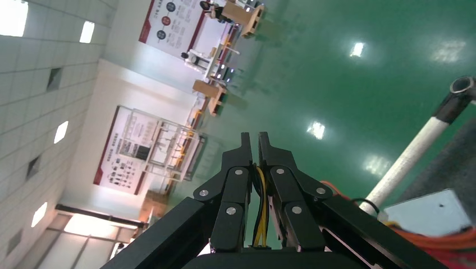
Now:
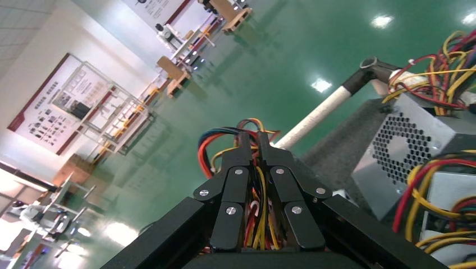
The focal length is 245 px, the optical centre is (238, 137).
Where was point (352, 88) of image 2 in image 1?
[448, 117]
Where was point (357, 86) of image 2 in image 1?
[454, 113]
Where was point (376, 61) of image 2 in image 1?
[471, 83]
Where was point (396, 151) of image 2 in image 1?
out of view
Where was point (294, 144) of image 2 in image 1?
[394, 188]
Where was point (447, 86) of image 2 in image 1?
out of view
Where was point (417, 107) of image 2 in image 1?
out of view
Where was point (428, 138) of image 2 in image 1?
out of view
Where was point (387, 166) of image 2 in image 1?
out of view
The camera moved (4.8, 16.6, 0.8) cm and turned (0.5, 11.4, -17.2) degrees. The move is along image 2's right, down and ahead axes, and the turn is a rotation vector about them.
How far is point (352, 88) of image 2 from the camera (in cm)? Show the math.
Match in image 1: (448, 117)
Lens distortion: small
Without the rotation = (448, 117) rotated by (-0.5, -11.4, 17.2) degrees = (372, 170)
Shift in y = 170 − 88 = 82 px
Pixels from centre = 170 − 137 = 33 px
Depth = (focal length × move down − pixels from centre × move ahead) / shift = (245 × 16.6 − 33 × 0.8) / 82 = (4067 − 26.4) / 82 = 4040.6 / 82 = 49.3 cm
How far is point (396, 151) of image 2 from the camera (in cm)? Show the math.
Match in image 1: out of view, so can't triangulate
Depth ≈ 31.2 cm
